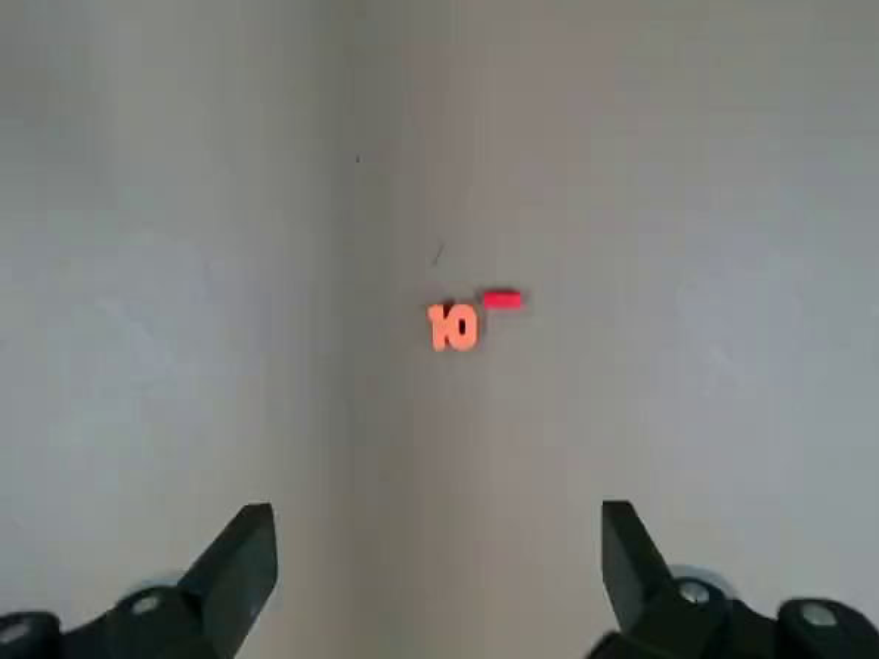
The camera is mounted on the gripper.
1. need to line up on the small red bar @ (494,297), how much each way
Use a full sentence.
Depth aside, aligning with the small red bar @ (494,297) needs a move of 23mm right and 25mm up.
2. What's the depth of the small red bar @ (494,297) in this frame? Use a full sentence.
Measured from the camera, the small red bar @ (494,297) is 470mm away.
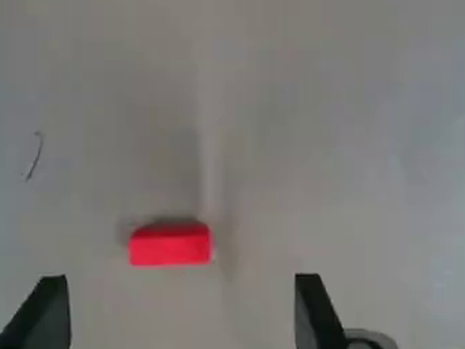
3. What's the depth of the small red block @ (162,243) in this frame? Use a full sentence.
Measured from the camera, the small red block @ (162,243) is 202mm away.
